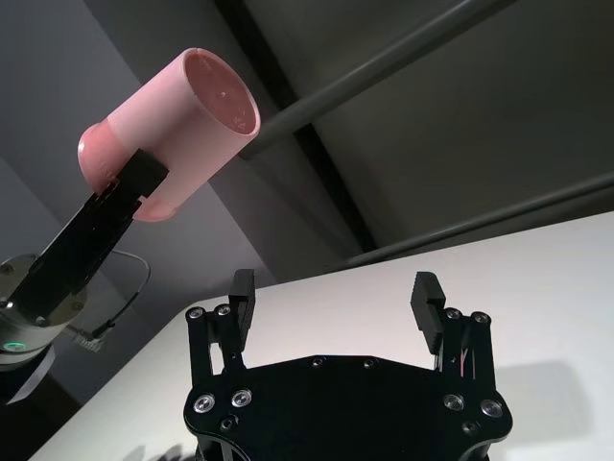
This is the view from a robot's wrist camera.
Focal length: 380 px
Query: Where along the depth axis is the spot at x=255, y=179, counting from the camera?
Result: 81.9 centimeters
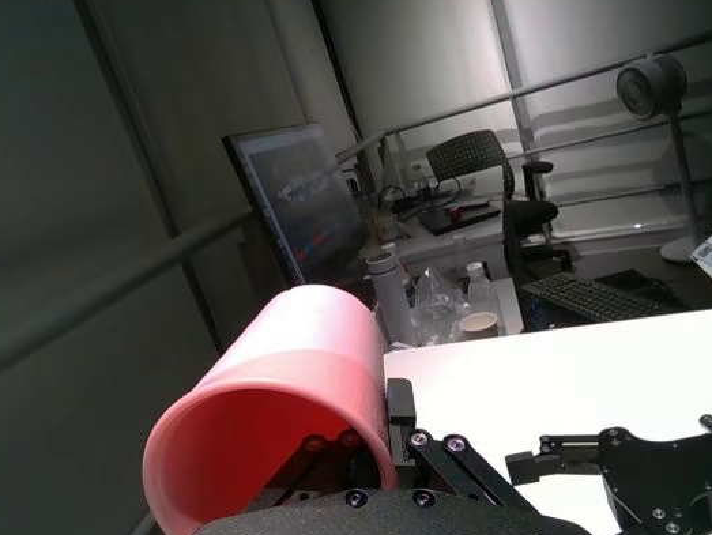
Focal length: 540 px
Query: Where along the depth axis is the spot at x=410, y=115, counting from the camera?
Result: 315.7 centimeters
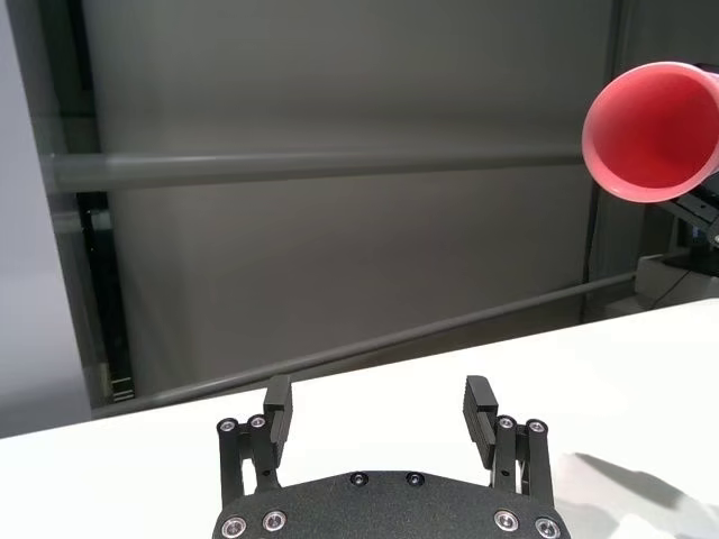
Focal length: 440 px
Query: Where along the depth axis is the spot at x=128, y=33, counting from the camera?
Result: 70.9 centimeters
